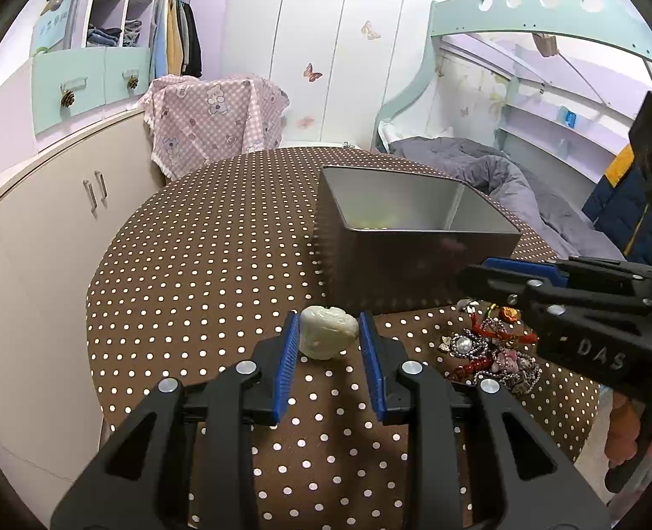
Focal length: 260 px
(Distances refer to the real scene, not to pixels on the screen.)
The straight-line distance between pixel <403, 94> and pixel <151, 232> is 1.86 m.
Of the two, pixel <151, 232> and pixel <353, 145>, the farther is pixel <353, 145>.
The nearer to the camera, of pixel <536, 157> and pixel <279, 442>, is pixel <279, 442>.
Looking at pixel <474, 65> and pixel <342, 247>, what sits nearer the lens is pixel <342, 247>.
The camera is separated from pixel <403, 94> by 1.48 m.
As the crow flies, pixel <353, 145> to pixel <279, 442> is 1.85 m.
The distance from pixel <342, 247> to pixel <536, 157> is 2.17 m.
